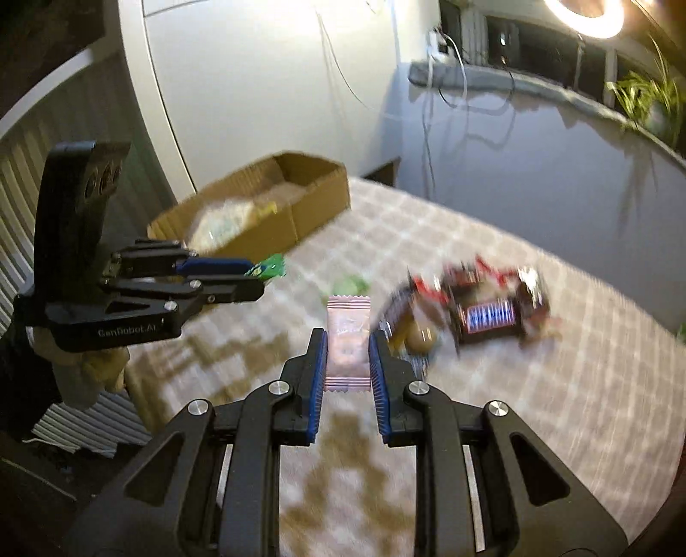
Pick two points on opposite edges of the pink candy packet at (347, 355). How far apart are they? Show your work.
Actual size ≈ 5.0 cm
Endpoints: (347, 294), (347, 390)
Size in pixels = 390 − 294 = 96 px
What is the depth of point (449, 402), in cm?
7.1
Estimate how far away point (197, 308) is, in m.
0.138
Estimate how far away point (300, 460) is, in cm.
15.6
